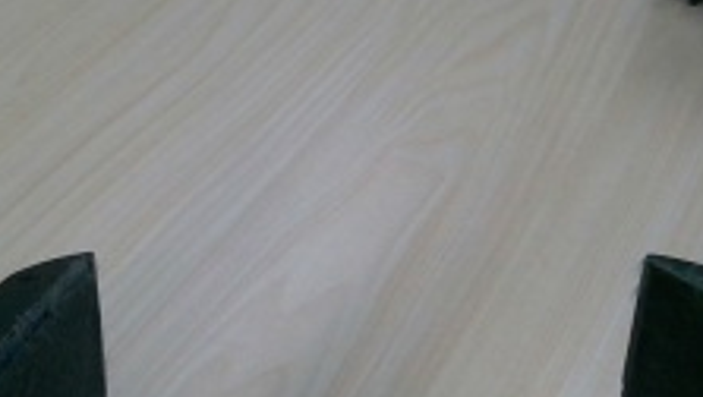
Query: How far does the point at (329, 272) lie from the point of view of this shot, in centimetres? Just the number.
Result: 27.3
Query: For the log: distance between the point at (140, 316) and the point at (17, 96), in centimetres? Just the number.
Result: 13.3
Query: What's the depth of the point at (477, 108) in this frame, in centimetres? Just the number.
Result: 33.1
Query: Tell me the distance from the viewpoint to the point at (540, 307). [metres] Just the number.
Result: 0.273
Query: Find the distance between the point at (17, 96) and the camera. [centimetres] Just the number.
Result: 31.1
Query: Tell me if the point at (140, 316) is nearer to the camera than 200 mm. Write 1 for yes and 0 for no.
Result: 0
